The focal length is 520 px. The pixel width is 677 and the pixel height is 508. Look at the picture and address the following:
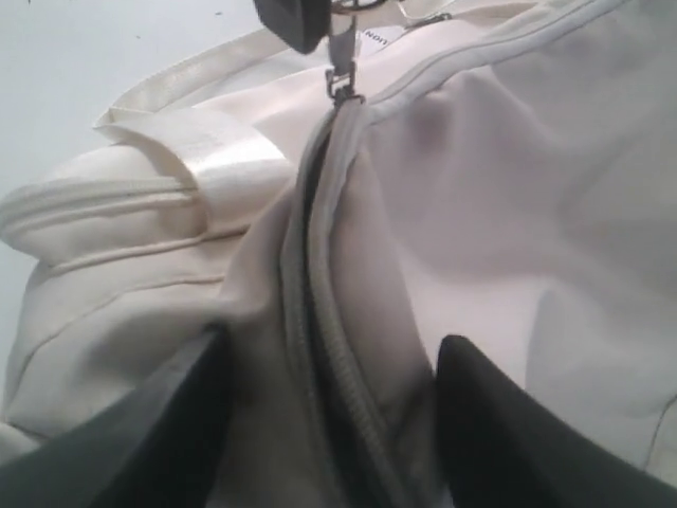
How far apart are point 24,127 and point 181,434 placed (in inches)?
10.37

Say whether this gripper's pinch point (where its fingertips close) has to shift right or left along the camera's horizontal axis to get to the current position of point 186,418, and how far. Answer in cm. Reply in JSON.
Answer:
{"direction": "left", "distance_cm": 2.4}

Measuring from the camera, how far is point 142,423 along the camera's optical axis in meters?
0.08

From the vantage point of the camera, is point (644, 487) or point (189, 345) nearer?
point (644, 487)

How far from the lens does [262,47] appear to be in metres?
0.34

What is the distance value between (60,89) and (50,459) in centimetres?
28.7

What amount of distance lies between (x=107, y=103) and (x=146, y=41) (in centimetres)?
5.4

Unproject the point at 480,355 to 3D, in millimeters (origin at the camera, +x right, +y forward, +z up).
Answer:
(29, 106, -25)

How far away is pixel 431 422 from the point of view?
0.12 m

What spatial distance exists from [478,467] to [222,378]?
52 mm

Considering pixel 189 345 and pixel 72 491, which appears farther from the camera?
pixel 189 345

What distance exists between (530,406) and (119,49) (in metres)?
0.32

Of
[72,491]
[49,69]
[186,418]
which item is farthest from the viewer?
[49,69]

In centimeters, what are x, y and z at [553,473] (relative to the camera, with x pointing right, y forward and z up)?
(2.8, 6.8, -3.1)

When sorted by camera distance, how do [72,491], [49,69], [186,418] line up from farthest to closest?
[49,69] > [186,418] > [72,491]

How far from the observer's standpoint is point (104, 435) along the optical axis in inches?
2.87

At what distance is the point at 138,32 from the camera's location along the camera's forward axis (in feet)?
1.10

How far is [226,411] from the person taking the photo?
11.2 cm

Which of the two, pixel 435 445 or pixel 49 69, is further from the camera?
pixel 49 69

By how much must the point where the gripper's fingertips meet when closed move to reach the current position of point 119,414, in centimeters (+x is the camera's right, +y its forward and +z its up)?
(-3.2, -4.1, 0.5)

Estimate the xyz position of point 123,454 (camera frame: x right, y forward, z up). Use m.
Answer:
(-0.028, 0.068, -0.029)

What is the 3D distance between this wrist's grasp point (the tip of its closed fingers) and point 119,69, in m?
0.27

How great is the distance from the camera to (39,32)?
0.31 meters

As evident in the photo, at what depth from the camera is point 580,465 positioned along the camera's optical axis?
0.232ft

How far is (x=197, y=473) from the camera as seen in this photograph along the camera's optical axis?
0.09 meters

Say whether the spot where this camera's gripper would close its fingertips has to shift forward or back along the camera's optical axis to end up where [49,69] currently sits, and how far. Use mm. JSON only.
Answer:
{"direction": "forward", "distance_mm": 183}

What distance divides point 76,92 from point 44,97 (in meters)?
0.02
